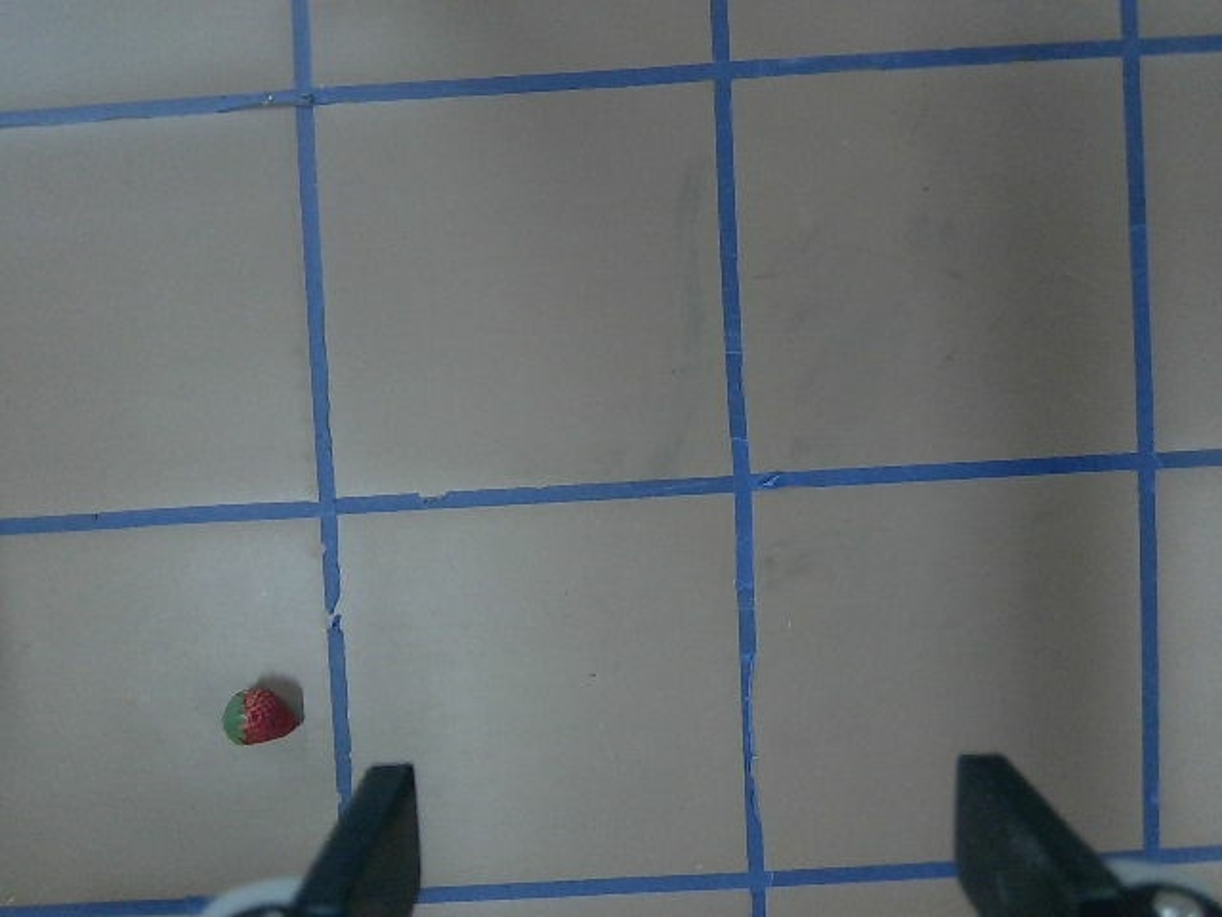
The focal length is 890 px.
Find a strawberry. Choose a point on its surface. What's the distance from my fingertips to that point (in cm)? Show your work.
Where the fingertips would meet: pixel (681, 782), depth ~ 16.0 cm
Strawberry: pixel (256, 717), depth ~ 50.2 cm
Forward = object depth - fingertip depth = 50.2 - 16.0 = 34.2 cm
Right of the fingertips ~ -21.5 cm
Down from the fingertips ~ 8.7 cm
Total distance = sqrt(forward**2 + right**2 + down**2) = sqrt(34.2**2 + (-21.5)**2 + 8.7**2) = 41.3 cm
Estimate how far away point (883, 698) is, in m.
0.52
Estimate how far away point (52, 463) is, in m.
0.52
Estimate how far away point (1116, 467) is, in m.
0.51
